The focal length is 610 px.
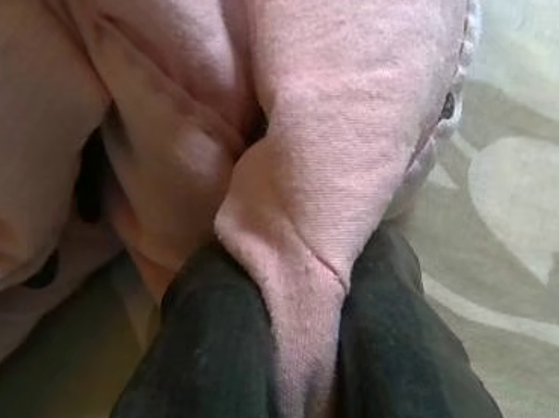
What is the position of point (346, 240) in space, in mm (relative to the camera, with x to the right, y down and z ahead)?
(8, 4, 70)

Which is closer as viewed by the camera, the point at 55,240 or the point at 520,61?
the point at 55,240

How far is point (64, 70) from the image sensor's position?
0.08 metres

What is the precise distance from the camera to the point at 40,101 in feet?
0.27

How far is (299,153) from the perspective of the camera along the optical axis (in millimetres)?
75

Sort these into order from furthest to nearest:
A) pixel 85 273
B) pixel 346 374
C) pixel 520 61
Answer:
pixel 520 61 > pixel 85 273 > pixel 346 374

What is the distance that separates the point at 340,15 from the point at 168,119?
1.10 inches

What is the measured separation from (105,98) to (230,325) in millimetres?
43

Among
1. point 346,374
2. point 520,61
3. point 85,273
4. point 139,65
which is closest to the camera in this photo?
point 346,374

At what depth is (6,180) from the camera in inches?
3.25

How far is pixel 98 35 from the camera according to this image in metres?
0.08

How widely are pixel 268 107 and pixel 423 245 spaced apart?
47 mm

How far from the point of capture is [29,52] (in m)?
0.08

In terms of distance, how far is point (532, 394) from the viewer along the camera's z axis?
4.05 inches

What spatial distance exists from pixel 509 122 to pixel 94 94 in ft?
0.28

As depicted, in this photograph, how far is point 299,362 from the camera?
66 millimetres

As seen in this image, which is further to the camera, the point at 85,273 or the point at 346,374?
the point at 85,273

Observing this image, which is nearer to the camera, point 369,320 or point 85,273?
point 369,320

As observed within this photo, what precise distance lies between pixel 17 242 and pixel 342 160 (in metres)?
0.05

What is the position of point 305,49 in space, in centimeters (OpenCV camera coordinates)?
(0.3, -2.1, 8.0)

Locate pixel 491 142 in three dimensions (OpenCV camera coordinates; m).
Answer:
(0.043, -0.013, 0.123)

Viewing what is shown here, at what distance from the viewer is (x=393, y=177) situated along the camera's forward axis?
0.08m
